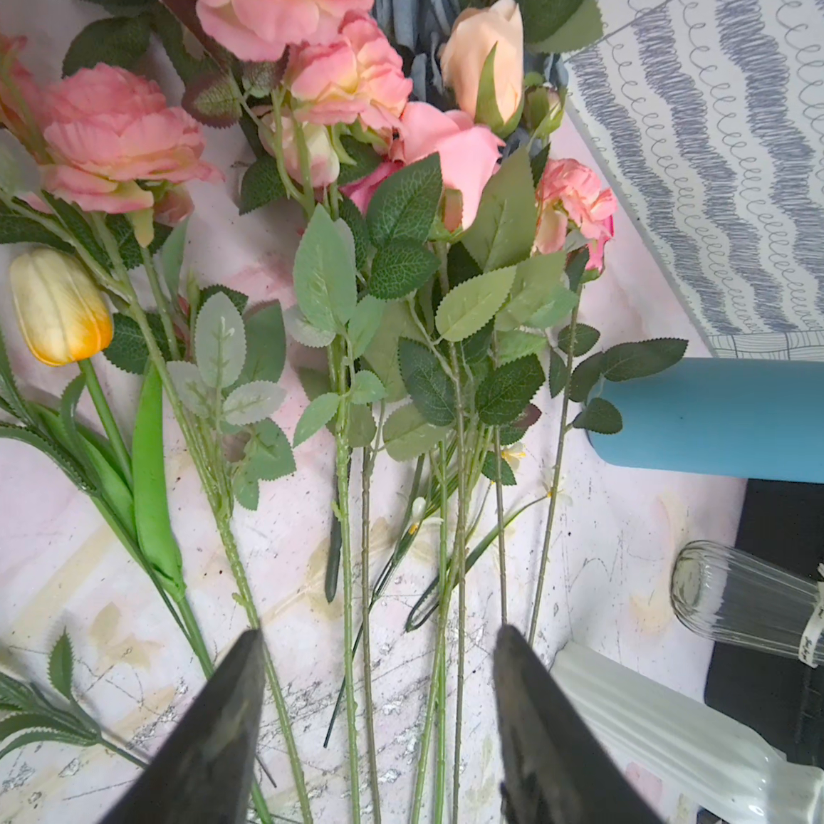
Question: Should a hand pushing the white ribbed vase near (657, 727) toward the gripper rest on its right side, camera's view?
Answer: Yes

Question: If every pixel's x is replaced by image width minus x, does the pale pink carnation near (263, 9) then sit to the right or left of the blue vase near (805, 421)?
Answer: Right

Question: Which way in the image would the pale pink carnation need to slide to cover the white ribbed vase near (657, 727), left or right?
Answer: Right

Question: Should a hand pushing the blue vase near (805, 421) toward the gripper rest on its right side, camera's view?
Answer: Yes

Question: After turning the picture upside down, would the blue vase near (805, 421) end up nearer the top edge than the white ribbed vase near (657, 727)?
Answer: No

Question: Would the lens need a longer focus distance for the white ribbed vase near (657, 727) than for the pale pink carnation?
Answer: Yes

